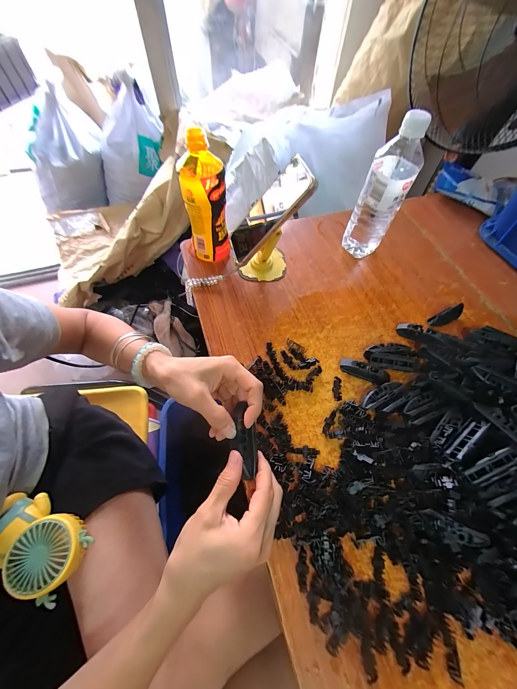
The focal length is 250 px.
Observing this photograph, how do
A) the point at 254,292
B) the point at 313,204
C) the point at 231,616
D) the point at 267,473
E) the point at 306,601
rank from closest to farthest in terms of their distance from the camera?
the point at 267,473 < the point at 306,601 < the point at 231,616 < the point at 254,292 < the point at 313,204

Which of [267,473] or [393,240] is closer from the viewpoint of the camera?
[267,473]

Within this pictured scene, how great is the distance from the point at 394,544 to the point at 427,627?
6.8 cm

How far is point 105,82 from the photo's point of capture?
1.018 meters

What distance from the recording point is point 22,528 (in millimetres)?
271

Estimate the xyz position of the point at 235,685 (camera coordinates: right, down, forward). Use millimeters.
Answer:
(-28, 421, 313)

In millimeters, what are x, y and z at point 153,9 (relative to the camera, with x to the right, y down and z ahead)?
(-275, -882, 668)

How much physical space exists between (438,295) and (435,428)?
0.860 ft

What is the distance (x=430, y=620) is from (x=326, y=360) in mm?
296

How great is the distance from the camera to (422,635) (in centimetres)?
24.8

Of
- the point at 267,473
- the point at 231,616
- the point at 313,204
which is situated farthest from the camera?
the point at 313,204

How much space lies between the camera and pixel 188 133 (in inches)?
13.03

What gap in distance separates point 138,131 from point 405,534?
4.112ft

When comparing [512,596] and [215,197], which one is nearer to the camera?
[512,596]

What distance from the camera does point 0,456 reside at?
21.4cm

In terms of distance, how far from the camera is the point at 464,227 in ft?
1.834

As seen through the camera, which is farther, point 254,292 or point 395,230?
point 395,230

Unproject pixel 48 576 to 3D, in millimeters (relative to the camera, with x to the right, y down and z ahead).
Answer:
(-207, 228, 250)

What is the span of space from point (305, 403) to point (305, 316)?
150 millimetres

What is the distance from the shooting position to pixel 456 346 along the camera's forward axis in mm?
392

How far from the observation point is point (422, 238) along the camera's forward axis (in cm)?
54.6

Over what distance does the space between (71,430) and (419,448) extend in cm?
46.9

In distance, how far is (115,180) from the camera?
100.3 centimetres
